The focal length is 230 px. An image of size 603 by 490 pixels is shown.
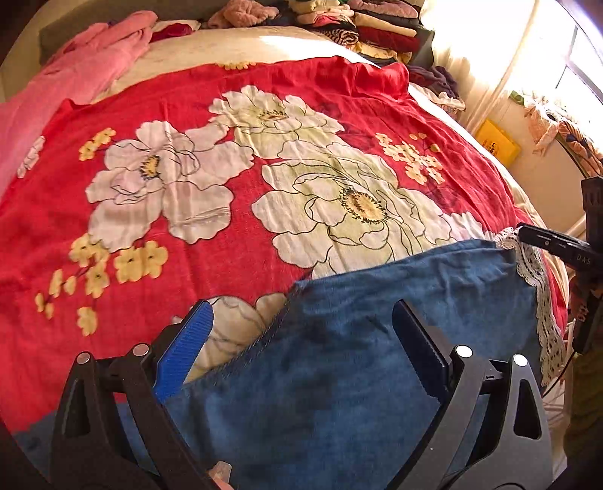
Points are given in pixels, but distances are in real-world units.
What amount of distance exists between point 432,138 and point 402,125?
50 millimetres

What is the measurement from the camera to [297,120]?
0.245 metres

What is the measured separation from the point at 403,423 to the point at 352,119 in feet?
1.074

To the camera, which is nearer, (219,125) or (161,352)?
(161,352)

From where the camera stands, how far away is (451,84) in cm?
102.3

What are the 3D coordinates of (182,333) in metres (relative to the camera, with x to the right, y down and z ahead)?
(-0.047, 0.036, 0.079)

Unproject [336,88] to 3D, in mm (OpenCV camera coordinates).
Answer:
(58, -253, 323)

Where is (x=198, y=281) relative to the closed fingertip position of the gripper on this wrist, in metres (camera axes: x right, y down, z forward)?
(-0.063, -0.010, 0.002)

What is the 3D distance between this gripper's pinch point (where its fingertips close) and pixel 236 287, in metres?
0.040

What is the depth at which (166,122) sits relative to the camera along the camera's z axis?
20.1cm

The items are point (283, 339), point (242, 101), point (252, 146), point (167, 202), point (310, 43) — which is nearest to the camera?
point (283, 339)

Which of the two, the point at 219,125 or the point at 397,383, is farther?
the point at 219,125

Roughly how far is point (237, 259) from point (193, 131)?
15.5cm

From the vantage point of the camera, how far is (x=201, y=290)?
131 millimetres

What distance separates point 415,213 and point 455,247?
51 mm

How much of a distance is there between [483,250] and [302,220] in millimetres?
169

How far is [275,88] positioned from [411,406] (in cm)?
37.2

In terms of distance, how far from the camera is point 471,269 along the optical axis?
0.155m

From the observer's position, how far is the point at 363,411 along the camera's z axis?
0.324 feet

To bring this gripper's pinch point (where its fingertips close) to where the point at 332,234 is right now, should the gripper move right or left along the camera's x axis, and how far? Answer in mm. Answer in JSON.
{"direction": "right", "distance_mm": 23}

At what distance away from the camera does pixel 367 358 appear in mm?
115

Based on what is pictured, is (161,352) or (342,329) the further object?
(342,329)

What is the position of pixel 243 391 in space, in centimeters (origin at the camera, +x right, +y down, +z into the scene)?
(-2.8, 7.3, 9.3)

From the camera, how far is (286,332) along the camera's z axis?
0.110 m

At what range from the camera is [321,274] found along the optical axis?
0.149 meters

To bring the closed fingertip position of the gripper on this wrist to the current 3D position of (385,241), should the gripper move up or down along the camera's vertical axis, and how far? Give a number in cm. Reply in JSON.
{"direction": "up", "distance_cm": 3.4}

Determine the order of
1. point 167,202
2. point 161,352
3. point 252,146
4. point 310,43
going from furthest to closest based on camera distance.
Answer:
point 310,43 → point 252,146 → point 167,202 → point 161,352
